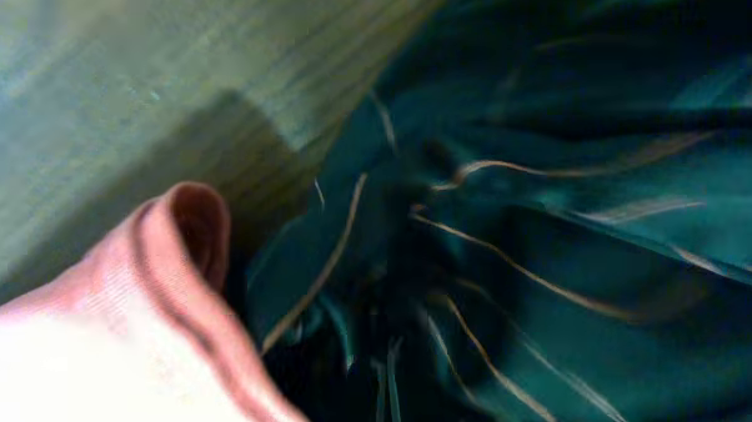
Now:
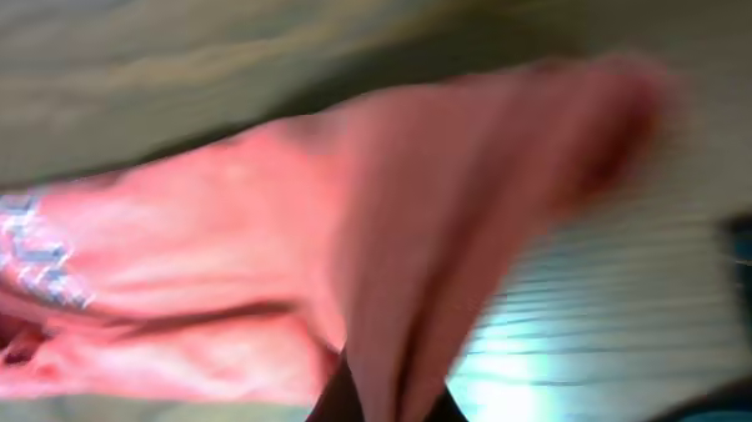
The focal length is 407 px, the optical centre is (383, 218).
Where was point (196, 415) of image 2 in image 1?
out of view
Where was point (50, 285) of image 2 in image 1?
out of view
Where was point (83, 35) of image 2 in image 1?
out of view
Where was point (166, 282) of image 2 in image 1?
out of view
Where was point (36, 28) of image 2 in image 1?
out of view
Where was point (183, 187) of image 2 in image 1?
out of view
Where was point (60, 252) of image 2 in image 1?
out of view
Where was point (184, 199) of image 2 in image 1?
out of view
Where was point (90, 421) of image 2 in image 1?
out of view
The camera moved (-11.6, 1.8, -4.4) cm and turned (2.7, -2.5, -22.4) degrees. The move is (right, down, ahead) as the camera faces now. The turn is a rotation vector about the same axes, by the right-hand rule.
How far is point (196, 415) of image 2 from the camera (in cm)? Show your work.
Match in image 1: out of view, so can't triangulate
Depth by eye: about 28.3 cm
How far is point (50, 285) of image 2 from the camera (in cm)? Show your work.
Match in image 1: out of view, so can't triangulate
Depth by eye: about 27.3 cm
